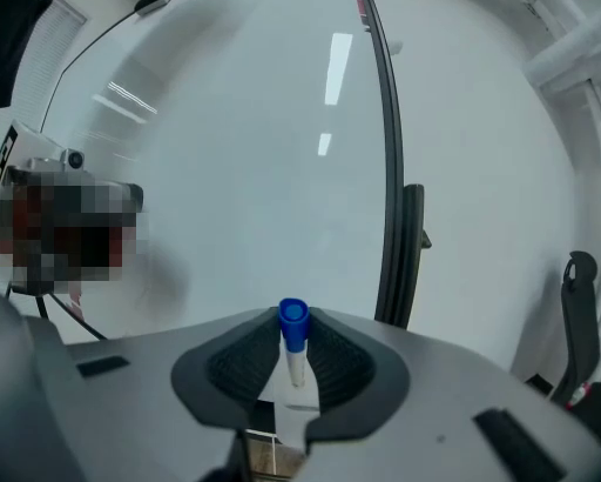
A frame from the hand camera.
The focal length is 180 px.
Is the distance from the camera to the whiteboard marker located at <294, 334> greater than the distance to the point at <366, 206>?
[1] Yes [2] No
2
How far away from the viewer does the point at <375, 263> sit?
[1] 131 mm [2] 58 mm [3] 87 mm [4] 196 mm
4
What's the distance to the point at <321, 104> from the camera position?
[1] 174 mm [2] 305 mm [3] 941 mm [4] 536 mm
1
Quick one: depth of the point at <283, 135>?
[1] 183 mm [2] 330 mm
1
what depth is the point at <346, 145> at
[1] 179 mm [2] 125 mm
1
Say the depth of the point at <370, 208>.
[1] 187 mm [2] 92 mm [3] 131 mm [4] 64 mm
1
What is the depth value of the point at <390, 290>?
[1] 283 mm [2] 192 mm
2
